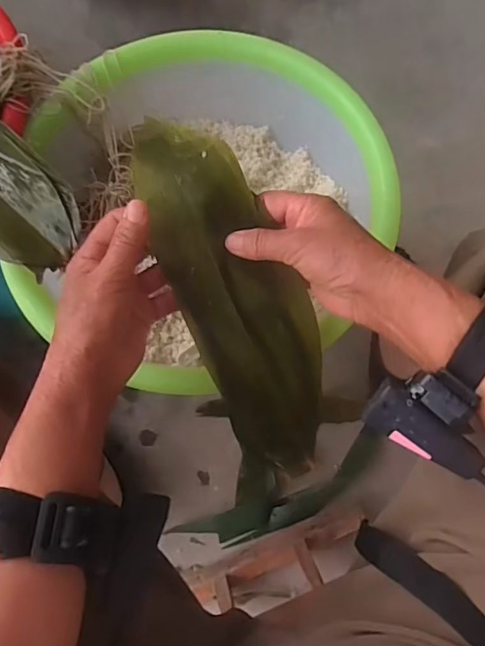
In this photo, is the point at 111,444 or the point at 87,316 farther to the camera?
the point at 111,444

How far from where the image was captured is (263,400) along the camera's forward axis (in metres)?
0.412

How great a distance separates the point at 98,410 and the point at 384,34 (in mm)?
1053

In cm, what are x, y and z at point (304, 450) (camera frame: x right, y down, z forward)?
(5.4, 11.2, 43.1)

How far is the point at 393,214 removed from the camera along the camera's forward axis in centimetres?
46.0

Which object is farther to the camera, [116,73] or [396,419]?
[116,73]

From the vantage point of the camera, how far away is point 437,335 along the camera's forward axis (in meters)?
0.293

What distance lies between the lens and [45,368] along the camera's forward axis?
1.006 feet

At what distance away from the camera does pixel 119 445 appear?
77.2 centimetres

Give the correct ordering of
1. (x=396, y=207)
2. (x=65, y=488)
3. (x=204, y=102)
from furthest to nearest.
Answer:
1. (x=204, y=102)
2. (x=396, y=207)
3. (x=65, y=488)

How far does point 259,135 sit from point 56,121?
0.749 feet

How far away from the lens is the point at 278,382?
0.411m

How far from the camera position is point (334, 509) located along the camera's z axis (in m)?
0.732

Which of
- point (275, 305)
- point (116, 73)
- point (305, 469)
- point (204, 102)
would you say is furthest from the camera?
point (305, 469)

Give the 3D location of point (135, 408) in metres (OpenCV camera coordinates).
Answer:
(-0.173, 0.138, 0.794)

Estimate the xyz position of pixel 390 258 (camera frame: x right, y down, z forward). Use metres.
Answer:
(0.093, -0.040, 0.310)

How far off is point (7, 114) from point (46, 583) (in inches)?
17.09

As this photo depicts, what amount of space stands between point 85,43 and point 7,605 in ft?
3.622

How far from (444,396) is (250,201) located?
0.190m

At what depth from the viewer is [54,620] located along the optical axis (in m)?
0.262

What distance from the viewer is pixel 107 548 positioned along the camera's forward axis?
0.293 m

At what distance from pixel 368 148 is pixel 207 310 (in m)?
0.236

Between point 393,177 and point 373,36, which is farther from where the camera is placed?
point 373,36
